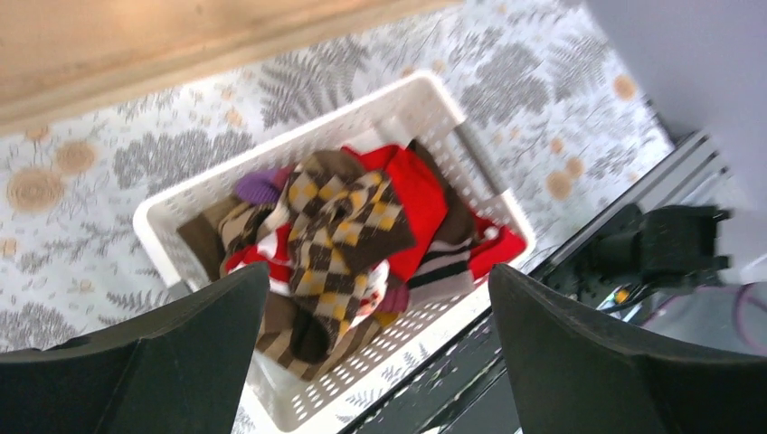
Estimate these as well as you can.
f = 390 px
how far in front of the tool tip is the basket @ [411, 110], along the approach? Approximately 0.286 m
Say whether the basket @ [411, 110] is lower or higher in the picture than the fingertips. Higher
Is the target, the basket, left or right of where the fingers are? Right
